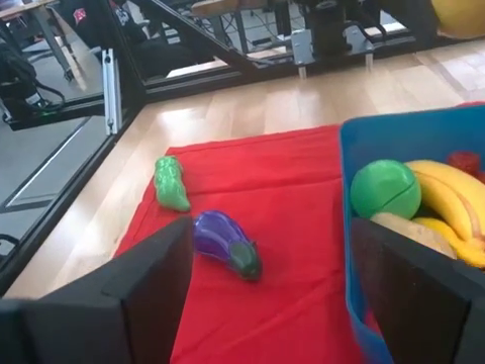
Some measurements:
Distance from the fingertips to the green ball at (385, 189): fourteen centimetres.
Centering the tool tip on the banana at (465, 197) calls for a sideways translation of fourteen centimetres to the right.
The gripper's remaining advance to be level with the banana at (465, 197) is ten centimetres.
